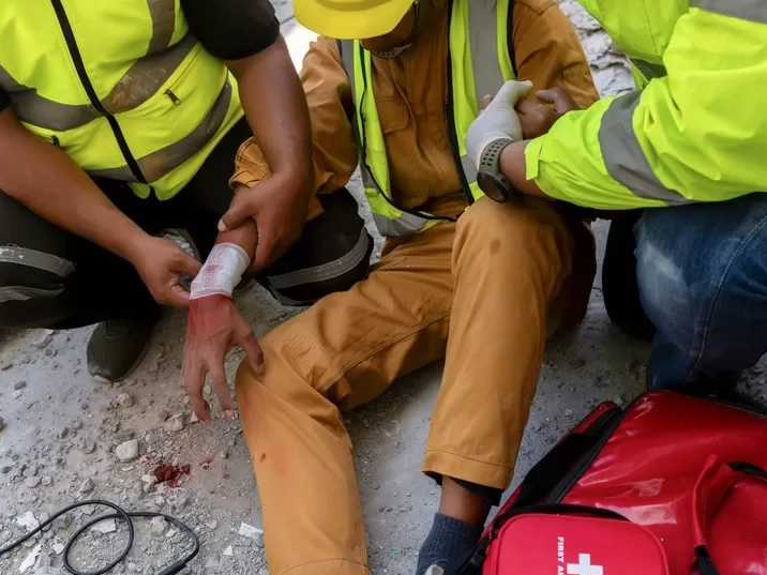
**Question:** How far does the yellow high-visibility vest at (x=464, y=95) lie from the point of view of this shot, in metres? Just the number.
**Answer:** 1.65

